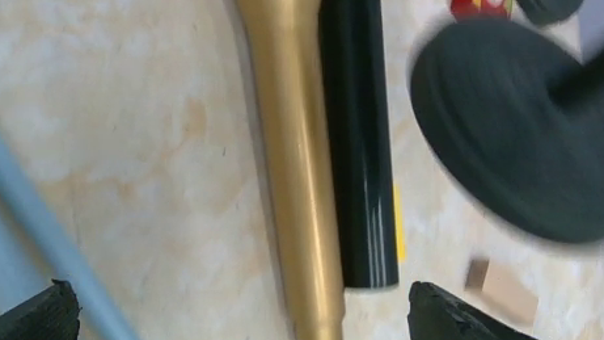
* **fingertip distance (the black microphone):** 21.0cm
